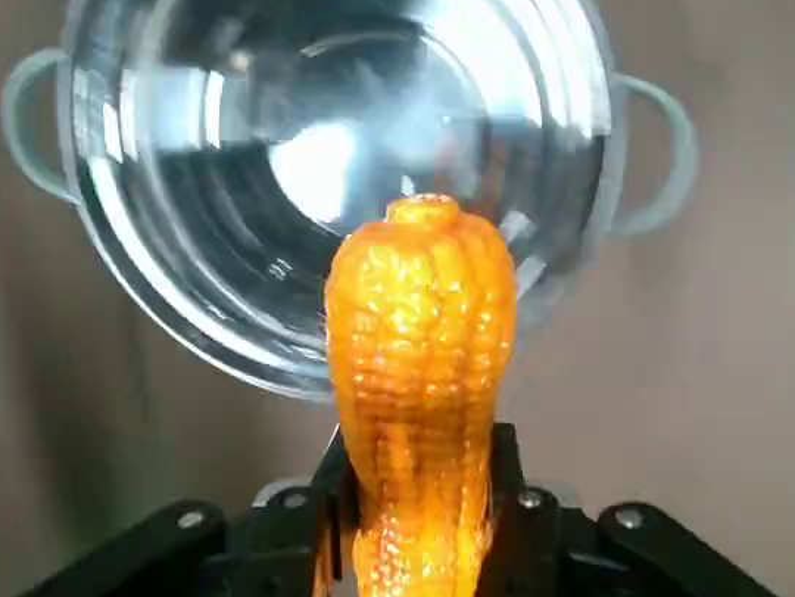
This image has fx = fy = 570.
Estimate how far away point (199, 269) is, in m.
0.304
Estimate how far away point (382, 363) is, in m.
0.116
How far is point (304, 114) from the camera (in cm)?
33.0
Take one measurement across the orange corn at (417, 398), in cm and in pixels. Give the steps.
Actual size ≈ 3.5 cm
Endpoints: (336, 398), (495, 398)
Apparent size = 495 - 336 = 159 px
